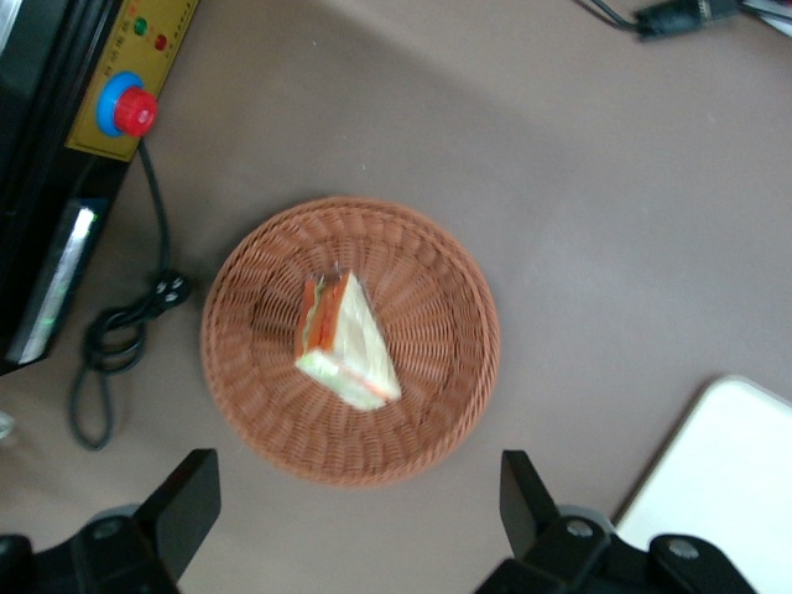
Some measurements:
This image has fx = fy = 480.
Question: If a list named the sandwich as the bulky one and the basket at pixel (458,395) as the compact one, would the list contain an error?
Answer: yes

Question: If each were laid down on its own shelf, which would need the shorter shelf, the sandwich or the basket at pixel (458,395)?
Answer: the sandwich

